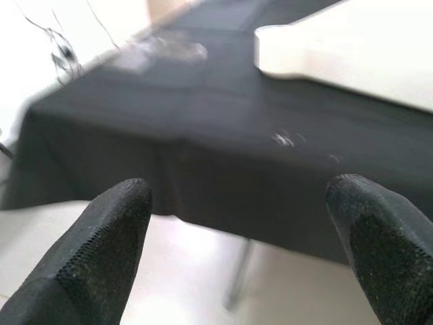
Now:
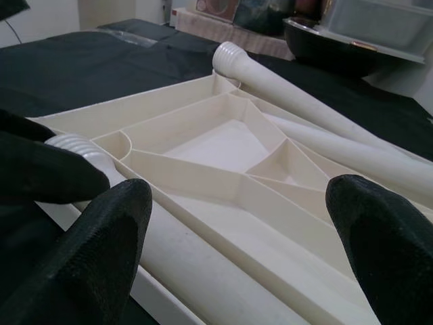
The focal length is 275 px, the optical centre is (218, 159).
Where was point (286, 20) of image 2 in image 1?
out of view
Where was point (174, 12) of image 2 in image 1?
out of view
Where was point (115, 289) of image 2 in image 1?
on the gripper
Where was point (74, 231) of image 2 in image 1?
on the gripper
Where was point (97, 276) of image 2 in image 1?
on the gripper
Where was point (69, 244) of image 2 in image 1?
on the gripper
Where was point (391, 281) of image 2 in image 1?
on the gripper
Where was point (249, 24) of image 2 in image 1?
out of view
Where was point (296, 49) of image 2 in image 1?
out of view
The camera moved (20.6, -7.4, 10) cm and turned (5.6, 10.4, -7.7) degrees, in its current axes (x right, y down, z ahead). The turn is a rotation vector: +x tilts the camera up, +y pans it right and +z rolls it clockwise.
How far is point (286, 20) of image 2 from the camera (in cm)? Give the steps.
In image 1: out of view, so can't triangulate
Estimated depth: about 78.2 cm
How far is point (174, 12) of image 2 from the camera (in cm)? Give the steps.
In image 1: out of view, so can't triangulate
Estimated depth: about 97.6 cm
